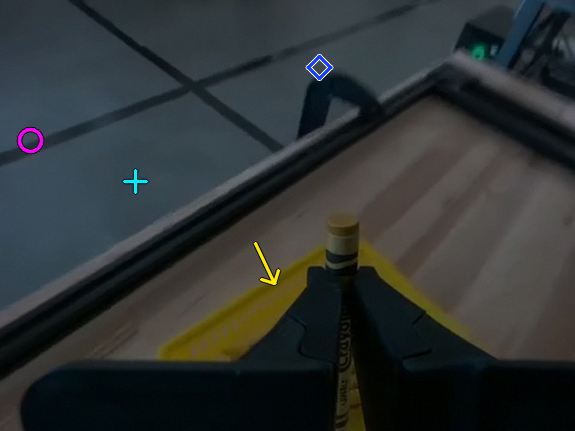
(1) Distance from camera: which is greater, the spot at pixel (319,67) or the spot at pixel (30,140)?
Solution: the spot at pixel (319,67)
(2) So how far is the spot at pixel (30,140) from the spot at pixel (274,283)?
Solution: 177.8 centimeters
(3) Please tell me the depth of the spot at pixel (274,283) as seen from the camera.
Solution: 24.5 centimeters
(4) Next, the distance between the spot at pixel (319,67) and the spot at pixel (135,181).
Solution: 139.7 centimeters
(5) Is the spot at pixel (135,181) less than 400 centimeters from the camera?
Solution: yes
